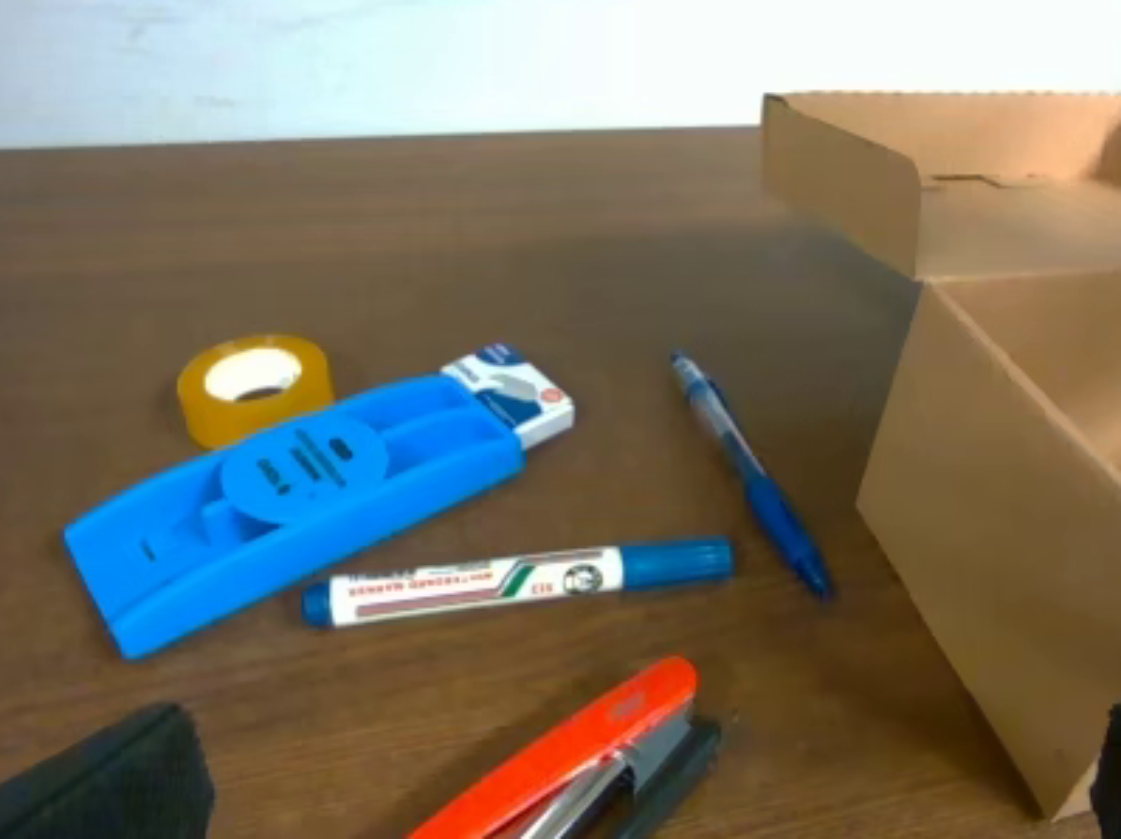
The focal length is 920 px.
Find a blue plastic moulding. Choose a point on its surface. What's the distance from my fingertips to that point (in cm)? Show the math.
Where the fingertips would meet: at (652, 748), depth ~ 9.5 cm
Blue plastic moulding: at (246, 519), depth ~ 29.2 cm
Forward = object depth - fingertip depth = 29.2 - 9.5 = 19.7 cm
Right of the fingertips ~ -13.2 cm
Down from the fingertips ~ -0.3 cm
Distance = sqrt(forward**2 + right**2 + down**2) = sqrt(19.7**2 + (-13.2)**2 + (-0.3)**2) = 23.7 cm
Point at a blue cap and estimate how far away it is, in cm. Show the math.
Location: (683, 561)
Edge pixels: (624, 568), (730, 555)
Span in the image = sqrt((730 - 624)**2 + (568 - 555)**2) = 107 px
True span ~ 3.7 cm
Distance from the camera = focal length * true span / span in the image = 920 * 3.7 / 107 = 31.8 cm
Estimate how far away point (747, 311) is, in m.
0.460
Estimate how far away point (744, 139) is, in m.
0.633
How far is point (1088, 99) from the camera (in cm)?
42.7
